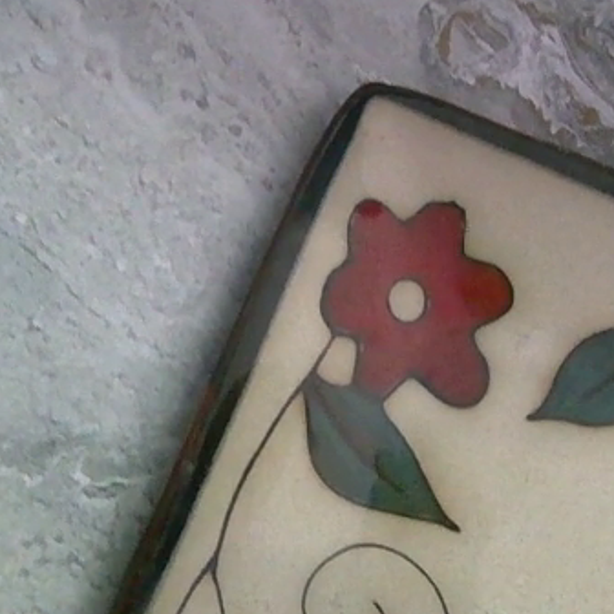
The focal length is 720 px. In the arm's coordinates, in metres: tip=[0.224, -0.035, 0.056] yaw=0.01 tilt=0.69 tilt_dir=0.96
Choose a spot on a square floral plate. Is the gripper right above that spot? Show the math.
Square floral plate: pixel (490, 335)
Going straight down, the gripper lands at: (208, 437)
Gap right in the picture ≈ 0.055 m
Gap up in the picture ≈ 0.018 m
Picture right, in the arm's axes = (cos(yaw), sin(yaw)) = (cos(0.01), sin(0.01)) = (1.000, 0.010)
Picture up, in the arm's axes = (-sin(yaw), cos(yaw)) = (-0.010, 1.000)
Move = gap right × picture right + gap up × picture up = 0.055 × (1.000, 0.010) + 0.018 × (-0.010, 1.000) = (0.055, 0.019) m
Target = tip + move = (0.224, -0.035) + (0.055, 0.019) = (0.279, -0.016) m
Length of the move = √(0.055² + 0.019²) = 0.058 m
Lined up (within 0.02 m)? 0.058 ≥ 0.02, so no
